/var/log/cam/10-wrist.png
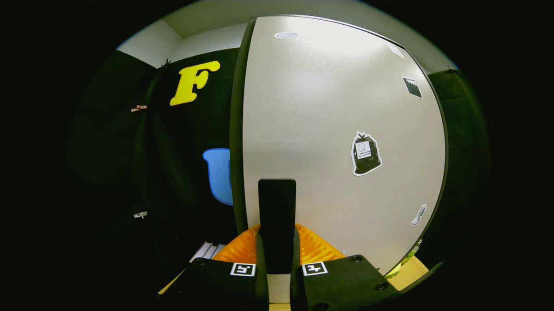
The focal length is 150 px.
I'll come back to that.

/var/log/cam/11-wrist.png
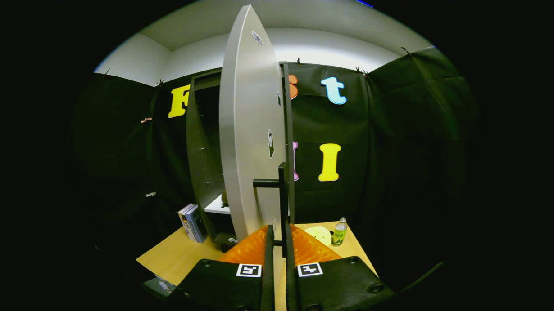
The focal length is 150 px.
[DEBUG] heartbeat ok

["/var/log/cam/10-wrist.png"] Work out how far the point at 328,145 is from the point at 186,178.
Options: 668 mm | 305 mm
668 mm
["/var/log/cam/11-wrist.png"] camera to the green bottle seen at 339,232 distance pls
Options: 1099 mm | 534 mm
534 mm
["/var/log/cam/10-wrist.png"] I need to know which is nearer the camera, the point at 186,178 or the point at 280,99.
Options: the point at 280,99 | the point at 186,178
the point at 280,99
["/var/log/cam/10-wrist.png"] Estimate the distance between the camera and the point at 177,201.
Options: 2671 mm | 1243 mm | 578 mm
578 mm
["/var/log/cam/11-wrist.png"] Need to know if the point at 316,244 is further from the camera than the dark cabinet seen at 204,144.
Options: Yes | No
No
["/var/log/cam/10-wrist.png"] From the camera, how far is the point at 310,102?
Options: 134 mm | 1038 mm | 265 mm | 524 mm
134 mm
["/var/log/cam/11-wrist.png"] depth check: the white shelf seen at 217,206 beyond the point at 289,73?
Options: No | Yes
No
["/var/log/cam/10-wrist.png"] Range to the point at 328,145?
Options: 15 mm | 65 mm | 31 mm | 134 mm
134 mm
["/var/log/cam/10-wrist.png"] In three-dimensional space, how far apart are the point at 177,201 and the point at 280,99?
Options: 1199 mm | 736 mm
736 mm
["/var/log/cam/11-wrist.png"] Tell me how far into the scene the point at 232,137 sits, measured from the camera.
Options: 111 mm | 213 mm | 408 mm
111 mm
